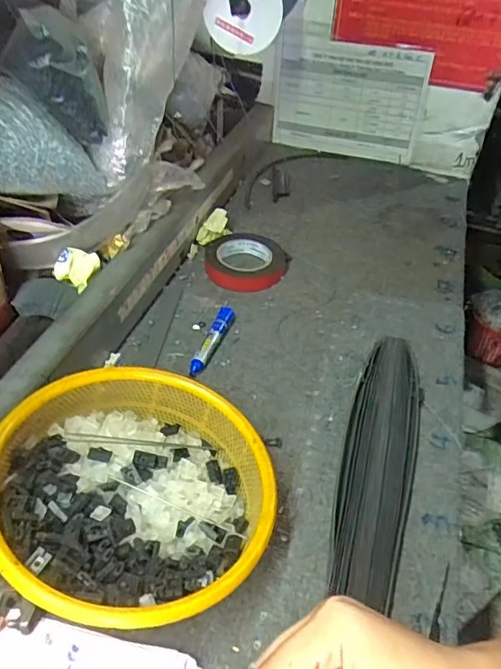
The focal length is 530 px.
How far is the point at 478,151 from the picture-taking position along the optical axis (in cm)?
109.2

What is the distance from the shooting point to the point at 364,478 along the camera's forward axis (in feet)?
1.776

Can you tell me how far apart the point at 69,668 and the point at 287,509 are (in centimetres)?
22.4

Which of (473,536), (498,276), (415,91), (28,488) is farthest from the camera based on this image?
(498,276)

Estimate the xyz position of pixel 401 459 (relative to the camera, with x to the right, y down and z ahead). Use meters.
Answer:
(0.161, 0.133, 0.564)

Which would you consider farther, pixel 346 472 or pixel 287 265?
pixel 287 265

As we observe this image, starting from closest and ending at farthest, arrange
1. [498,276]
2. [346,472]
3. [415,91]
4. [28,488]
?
[28,488], [346,472], [415,91], [498,276]

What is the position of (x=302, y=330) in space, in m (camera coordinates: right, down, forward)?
(0.071, -0.006, 0.721)

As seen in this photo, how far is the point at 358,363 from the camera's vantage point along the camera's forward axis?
2.203ft

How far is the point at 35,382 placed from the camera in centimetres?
51.5

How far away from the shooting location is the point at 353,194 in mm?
1065

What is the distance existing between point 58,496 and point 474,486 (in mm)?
1683

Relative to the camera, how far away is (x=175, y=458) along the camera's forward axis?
502mm

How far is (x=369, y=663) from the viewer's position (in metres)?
0.249

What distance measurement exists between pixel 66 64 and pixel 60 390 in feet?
1.175

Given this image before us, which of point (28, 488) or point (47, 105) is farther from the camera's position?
point (47, 105)

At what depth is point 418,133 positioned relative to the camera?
1.125 metres

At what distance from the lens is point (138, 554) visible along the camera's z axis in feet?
1.351

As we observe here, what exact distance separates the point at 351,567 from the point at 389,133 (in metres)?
0.992

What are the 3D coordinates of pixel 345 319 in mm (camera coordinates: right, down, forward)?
(133, -21, 745)

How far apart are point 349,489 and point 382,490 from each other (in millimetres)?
32

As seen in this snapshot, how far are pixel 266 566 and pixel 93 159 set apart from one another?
19.93 inches

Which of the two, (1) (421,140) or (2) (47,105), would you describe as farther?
(1) (421,140)
